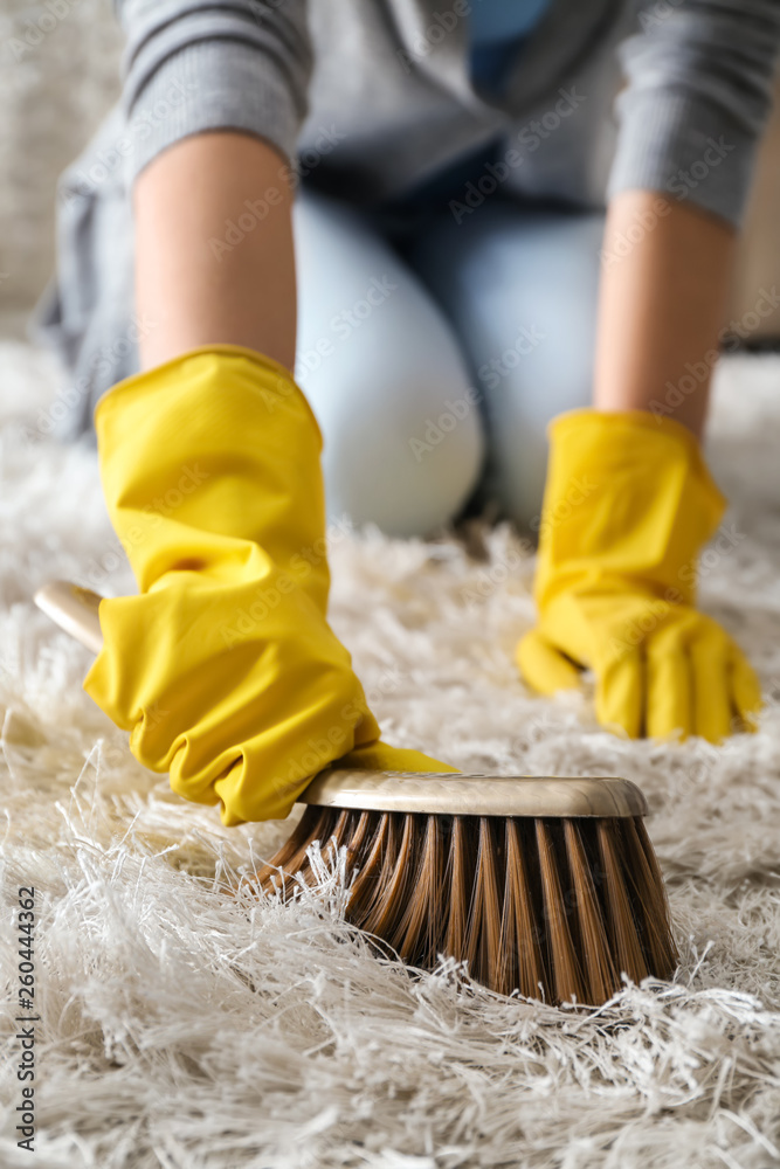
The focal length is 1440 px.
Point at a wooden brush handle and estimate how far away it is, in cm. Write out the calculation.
Position in the image: (405, 782)
Endpoints: (35, 600), (643, 815)
Span in pixels = √((643 − 35)² + (815 − 600)²) = 645 px
Actual span ≈ 25.9 cm
Depth = focal length × actual span ÷ span in pixels = 1440 × 25.9 ÷ 645 = 57.8 cm
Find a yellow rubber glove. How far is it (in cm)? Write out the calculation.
Position in the image: (225, 587)
Endpoints: (186, 355), (263, 818)
Span in pixels = √((263 − 186)² + (818 − 355)²) = 469 px
Actual span ≈ 20.9 cm
Depth = focal length × actual span ÷ span in pixels = 1440 × 20.9 ÷ 469 = 64.2 cm
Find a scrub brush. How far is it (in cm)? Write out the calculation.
Position in the image: (475, 866)
Endpoints: (35, 600), (676, 955)
Span in pixels = √((676 − 35)² + (955 − 600)²) = 733 px
Actual span ≈ 29.3 cm
Depth = focal length × actual span ÷ span in pixels = 1440 × 29.3 ÷ 733 = 57.6 cm
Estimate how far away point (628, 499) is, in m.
0.87
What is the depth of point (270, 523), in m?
0.67
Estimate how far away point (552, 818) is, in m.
0.57
